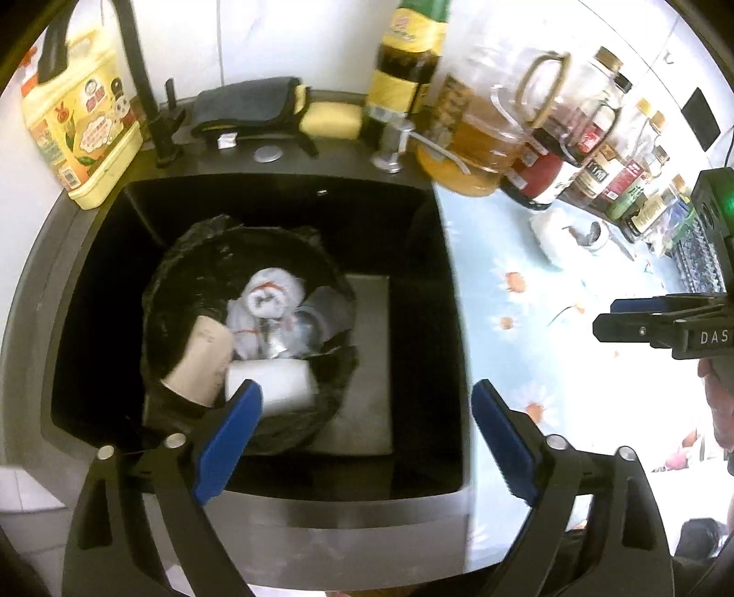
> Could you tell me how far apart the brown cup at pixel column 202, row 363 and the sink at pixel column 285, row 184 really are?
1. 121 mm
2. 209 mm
2
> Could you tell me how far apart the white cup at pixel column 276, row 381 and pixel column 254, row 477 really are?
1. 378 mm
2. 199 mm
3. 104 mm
3
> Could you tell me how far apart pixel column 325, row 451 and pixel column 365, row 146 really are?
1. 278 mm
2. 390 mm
2
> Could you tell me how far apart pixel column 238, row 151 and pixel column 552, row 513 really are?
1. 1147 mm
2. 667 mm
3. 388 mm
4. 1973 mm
3
